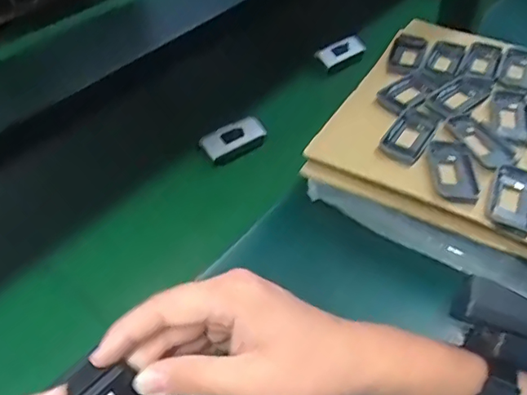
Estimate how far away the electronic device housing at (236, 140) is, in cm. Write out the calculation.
Edges: (206, 154), (263, 125)
Real size ≈ 7.3 cm
Apparent size = √((263 - 206)² + (154 - 125)²) = 64 px
Focal length ≈ 540 px
Depth = focal length · real size / apparent size = 540 · 7.3 / 64 = 61.6 cm
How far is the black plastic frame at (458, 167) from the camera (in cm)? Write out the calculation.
Edges: (442, 141), (460, 203)
Real size ≈ 5.7 cm
Apparent size = √((460 - 442)² + (203 - 141)²) = 65 px
Depth = focal length · real size / apparent size = 540 · 5.7 / 65 = 47.4 cm
